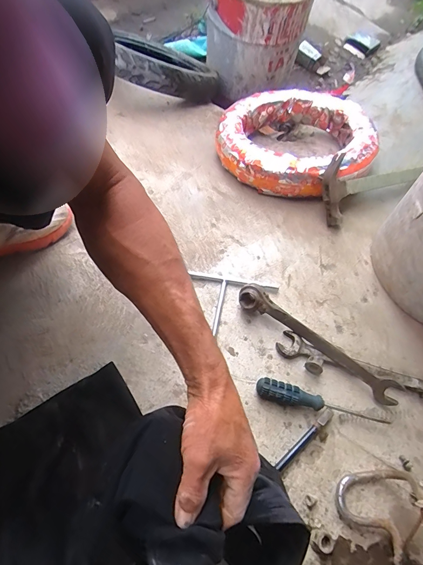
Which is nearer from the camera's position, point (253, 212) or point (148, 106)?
point (253, 212)

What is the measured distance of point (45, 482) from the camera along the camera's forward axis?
382 mm

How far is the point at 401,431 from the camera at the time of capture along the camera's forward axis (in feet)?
1.587

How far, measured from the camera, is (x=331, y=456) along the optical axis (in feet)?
1.508

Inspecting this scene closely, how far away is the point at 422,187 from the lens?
0.512 m

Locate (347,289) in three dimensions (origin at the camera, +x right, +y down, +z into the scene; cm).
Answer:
(24.3, 1.3, 58.9)

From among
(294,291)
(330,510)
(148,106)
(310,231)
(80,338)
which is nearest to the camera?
(330,510)

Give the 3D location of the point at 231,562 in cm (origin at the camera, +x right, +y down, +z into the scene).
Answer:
(2.2, 31.8, 37.6)

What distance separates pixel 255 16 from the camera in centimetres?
83.5

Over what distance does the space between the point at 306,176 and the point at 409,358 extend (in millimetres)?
375

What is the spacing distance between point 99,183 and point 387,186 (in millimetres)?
632

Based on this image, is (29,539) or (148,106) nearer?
(29,539)

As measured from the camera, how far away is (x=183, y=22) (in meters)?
1.333

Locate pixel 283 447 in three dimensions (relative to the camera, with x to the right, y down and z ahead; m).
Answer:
(0.100, 0.229, 0.458)

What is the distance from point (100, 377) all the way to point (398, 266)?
19.92 inches

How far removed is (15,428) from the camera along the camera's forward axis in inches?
17.13

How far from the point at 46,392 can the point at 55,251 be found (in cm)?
25.8

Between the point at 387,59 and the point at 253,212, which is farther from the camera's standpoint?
the point at 387,59

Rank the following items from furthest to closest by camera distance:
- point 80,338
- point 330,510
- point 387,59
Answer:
1. point 387,59
2. point 80,338
3. point 330,510

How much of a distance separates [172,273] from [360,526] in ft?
1.325

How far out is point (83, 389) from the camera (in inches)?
18.33

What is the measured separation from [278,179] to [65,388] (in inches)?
20.64

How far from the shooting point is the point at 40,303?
55.2 cm
